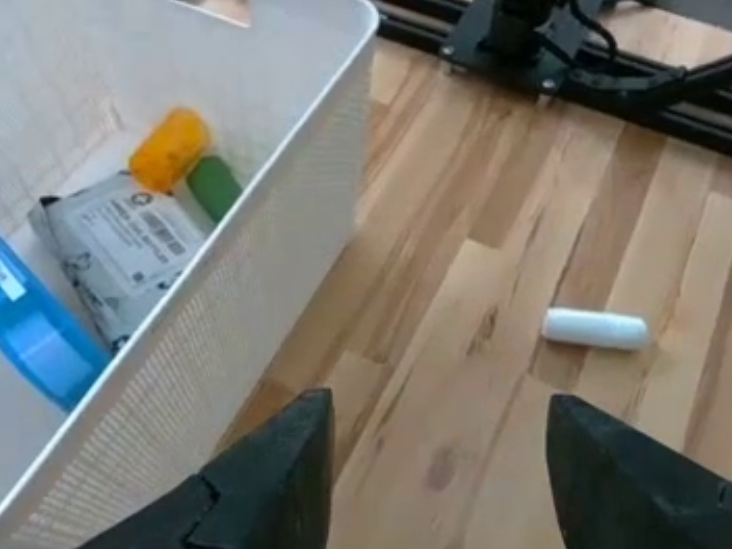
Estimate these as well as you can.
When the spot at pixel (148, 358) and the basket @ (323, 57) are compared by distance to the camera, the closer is the spot at pixel (148, 358).
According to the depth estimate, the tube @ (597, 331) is 523 mm from the camera.
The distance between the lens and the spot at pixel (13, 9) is 524 mm.
